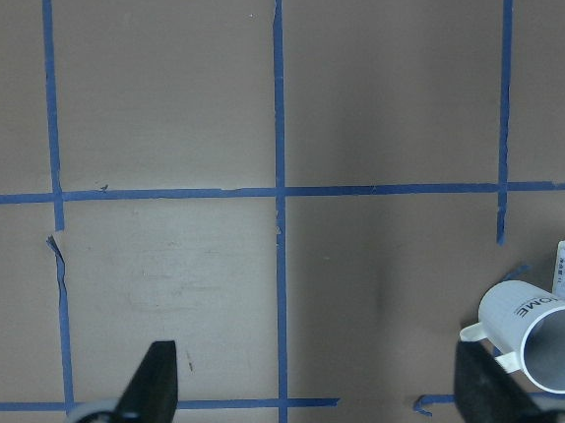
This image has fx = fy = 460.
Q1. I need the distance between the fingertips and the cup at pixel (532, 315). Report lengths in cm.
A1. ~35.1 cm

